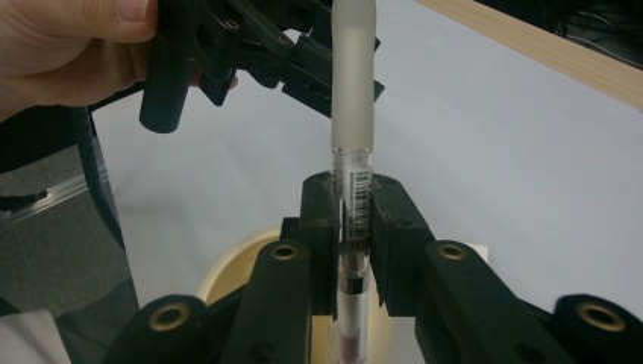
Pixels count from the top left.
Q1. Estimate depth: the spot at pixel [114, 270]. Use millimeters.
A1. approx. 1011 millimeters

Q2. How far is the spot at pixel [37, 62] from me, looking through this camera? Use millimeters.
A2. approx. 151 millimeters

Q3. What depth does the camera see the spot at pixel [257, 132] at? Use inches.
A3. approx. 14.7 inches

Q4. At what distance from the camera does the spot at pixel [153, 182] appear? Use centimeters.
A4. approx. 34.5 centimeters

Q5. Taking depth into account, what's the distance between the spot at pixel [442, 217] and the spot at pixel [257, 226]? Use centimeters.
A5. approx. 16.3 centimeters

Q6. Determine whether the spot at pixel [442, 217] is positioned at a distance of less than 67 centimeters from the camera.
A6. yes

